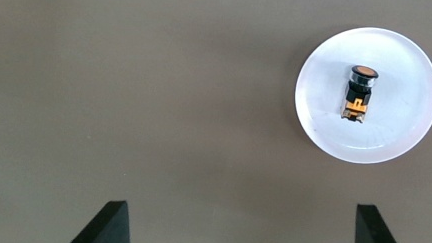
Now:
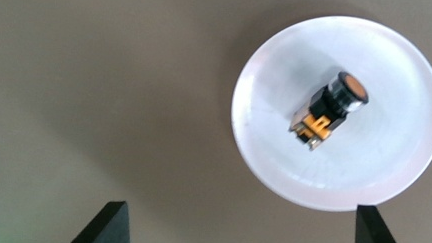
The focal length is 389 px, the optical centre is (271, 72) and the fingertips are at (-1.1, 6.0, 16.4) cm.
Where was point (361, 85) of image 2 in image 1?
[370, 68]
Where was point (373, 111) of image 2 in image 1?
[387, 79]
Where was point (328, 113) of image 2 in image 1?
[358, 95]
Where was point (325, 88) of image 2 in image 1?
[349, 81]
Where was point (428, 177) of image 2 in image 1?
out of view
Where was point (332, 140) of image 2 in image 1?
[371, 111]
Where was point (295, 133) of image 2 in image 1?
[346, 118]
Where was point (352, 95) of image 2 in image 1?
[366, 76]
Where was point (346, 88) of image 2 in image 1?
[360, 74]
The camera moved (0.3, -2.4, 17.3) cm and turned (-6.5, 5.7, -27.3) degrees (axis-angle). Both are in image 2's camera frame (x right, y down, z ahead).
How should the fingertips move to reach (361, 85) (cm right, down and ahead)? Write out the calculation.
Same point in image 1: (370, 68)
Lens distortion: small
Corrected for the turn = (370, 68) rotated by (6.5, -5.7, 27.3) degrees = (332, 62)
Parallax in x = 332 − 361 = -29 px
Pixels from centre = 332 − 271 = 61 px
Depth = (focal length × move right − pixels from centre × move ahead) ÷ parallax = (389 × 0.3 − 61 × 17.3) ÷ (-29) = (116.7 − 1055.3) ÷ (-29) = -938.6 ÷ (-29) = 32.4 cm
Right of the camera = (x − centre x) × depth ÷ focal length = (361 − 271) × 32.4 ÷ 389 = 7.5 cm
Down from the camera = (y − centre y) × depth ÷ focal length = (85 − 72) × 32.4 ÷ 389 = 1.1 cm
From the fingertips = (right, down, depth) − fingertips = (7.5, 1.1, 32.4) − (-1.1, 6.0, 16.4) = (8.6, -4.9, 16.0) cm
Between the fingers? no
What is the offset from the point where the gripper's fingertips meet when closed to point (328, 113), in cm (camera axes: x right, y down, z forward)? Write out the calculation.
Same point in image 1: (358, 95)
Lens distortion: small
Corrected for the turn = (358, 95) rotated by (6.5, -5.7, 27.3) degrees = (310, 80)
Parallax in y = 80 − 113 = -33 px
Pixels from centre = 80 − 72 = 8 px
Depth = (focal length × move down − pixels from centre × move ahead) ÷ parallax = (389 × (-2.4) − 8 × 17.3) ÷ (-33) = (-933.6 − 138.4) ÷ (-33) = -1072 ÷ (-33) = 32.5 cm
Right of the camera = (x − centre x) × depth ÷ focal length = (328 − 271) × 32.5 ÷ 389 = 4.8 cm
Down from the camera = (y − centre y) × depth ÷ focal length = (113 − 72) × 32.5 ÷ 389 = 3.4 cm
From the fingertips = (right, down, depth) − fingertips = (4.8, 3.4, 32.5) − (-1.1, 6.0, 16.4) = (5.9, -2.6, 16.1) cm
Between the fingers? no
